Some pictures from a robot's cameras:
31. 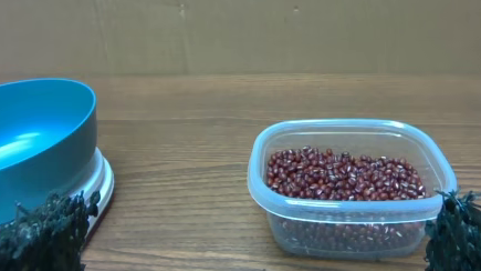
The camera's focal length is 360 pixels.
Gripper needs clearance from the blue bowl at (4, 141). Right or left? right
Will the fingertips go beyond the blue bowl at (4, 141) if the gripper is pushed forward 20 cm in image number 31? no
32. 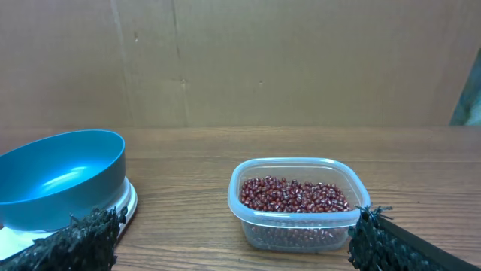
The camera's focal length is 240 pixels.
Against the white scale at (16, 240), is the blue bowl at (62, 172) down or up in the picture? up
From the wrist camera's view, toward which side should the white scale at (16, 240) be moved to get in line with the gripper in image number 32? right
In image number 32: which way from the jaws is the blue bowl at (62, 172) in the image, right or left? left
